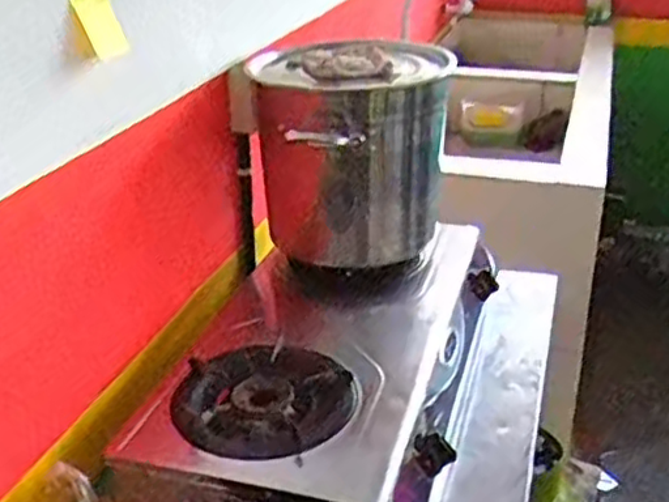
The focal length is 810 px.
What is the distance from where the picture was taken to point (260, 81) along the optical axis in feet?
3.80

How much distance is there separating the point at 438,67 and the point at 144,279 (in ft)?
1.95

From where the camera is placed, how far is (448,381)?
3.377 ft

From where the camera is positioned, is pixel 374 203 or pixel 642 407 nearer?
pixel 374 203

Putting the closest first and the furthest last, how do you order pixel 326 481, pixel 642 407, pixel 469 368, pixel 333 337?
pixel 326 481 < pixel 469 368 < pixel 333 337 < pixel 642 407

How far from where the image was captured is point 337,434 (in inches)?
37.10

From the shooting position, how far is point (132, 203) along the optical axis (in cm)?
130.5

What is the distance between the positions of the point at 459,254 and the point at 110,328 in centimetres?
59.7

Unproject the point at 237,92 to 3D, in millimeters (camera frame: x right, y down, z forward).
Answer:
(-146, -239, 1220)

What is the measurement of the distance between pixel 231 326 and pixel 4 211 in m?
0.41

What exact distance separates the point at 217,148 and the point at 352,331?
0.36 m

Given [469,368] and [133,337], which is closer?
[469,368]

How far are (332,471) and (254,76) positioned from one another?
0.58 meters

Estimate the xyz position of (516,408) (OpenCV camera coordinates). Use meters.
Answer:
(0.249, 0.216, 1.120)

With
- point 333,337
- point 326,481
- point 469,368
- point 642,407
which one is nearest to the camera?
point 326,481

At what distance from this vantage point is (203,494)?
88.8 centimetres

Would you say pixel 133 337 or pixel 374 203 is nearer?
pixel 374 203

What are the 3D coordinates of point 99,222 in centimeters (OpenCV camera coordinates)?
(-38.0, -4.6, 130.9)

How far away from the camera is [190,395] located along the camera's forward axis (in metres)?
0.98

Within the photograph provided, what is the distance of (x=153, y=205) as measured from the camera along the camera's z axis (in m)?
1.31

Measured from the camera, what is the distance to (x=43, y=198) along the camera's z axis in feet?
4.19

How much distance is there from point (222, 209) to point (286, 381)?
0.41m

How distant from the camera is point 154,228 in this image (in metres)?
1.34
